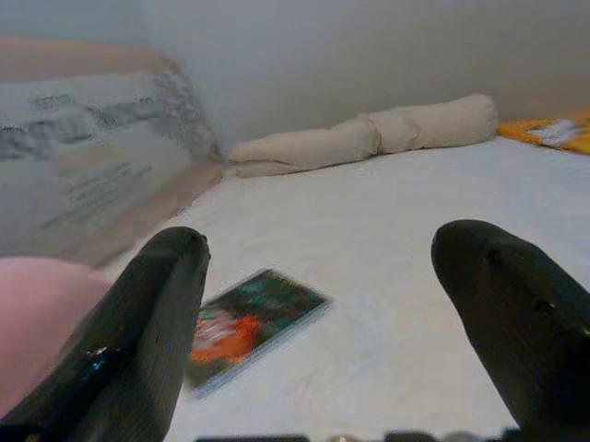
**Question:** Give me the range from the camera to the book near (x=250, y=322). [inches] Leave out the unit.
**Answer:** 18.7

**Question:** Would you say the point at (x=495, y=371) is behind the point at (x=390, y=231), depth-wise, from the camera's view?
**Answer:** no

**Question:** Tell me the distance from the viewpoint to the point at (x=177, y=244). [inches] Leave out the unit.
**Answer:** 3.4

